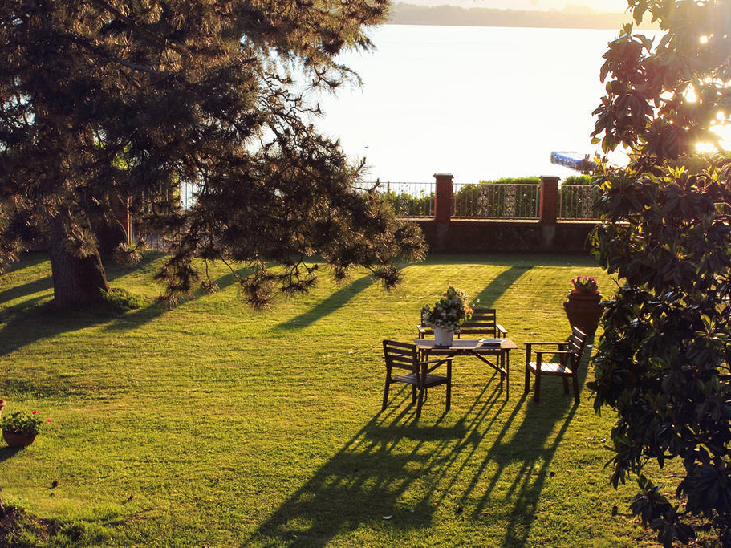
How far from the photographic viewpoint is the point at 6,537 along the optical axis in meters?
6.57

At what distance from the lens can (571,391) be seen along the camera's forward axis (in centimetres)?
1100

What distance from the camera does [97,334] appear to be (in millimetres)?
14832

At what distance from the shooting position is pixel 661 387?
4.39 m

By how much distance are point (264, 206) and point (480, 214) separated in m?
18.1

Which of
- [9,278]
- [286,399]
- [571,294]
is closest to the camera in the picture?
[286,399]

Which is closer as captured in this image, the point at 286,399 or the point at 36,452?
the point at 36,452

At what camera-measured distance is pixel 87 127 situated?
5493mm

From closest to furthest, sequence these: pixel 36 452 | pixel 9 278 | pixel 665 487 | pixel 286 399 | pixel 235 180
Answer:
pixel 235 180 < pixel 665 487 < pixel 36 452 < pixel 286 399 < pixel 9 278

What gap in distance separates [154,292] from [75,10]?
39.5 ft

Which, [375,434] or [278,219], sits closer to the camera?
[278,219]

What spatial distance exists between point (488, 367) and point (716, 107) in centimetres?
857

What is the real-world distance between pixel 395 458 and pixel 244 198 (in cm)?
404

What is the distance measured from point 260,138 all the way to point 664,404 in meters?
3.29

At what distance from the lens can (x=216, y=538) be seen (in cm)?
671

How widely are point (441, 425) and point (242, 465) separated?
2.62 meters

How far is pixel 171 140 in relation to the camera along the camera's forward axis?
522 cm

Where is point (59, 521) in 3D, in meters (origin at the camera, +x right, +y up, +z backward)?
(-2.79, -2.26, -6.96)

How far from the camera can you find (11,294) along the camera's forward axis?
17.2 metres

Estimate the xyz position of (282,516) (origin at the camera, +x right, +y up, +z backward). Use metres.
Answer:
(-0.78, -2.25, -7.10)

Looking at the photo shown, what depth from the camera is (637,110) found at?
4.39 metres

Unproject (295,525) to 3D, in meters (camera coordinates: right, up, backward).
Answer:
(-0.63, -2.27, -6.91)

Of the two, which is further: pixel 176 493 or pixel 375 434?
pixel 375 434
